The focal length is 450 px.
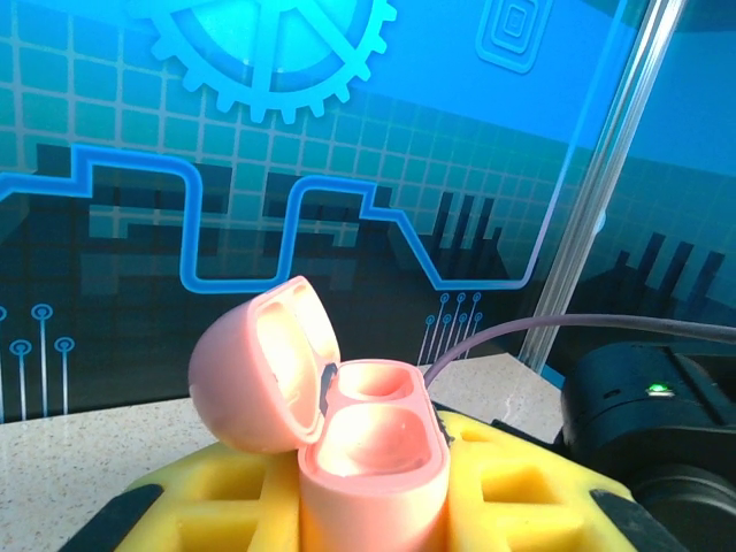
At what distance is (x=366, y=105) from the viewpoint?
54.0cm

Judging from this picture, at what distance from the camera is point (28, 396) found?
471 mm

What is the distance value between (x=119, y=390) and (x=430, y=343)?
46.5 cm

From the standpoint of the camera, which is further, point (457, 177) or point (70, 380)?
point (457, 177)

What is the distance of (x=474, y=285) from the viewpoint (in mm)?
759

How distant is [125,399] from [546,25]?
743 mm

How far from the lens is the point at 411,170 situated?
0.61 metres

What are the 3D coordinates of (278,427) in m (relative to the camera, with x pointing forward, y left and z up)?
(0.060, 0.012, -0.021)

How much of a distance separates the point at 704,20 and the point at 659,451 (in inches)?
31.39

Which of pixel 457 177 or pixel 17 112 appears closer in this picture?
pixel 17 112

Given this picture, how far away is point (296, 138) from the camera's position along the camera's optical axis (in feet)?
1.68

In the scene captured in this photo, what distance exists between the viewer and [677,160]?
689mm

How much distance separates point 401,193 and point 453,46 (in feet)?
0.65

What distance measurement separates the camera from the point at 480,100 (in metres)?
0.62

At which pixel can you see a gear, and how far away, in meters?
(270,58), 0.467 meters

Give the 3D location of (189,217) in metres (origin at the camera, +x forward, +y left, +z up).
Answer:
(0.486, 0.195, 0.063)

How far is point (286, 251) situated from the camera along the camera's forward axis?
0.56 meters

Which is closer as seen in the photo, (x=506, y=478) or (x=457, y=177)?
(x=506, y=478)
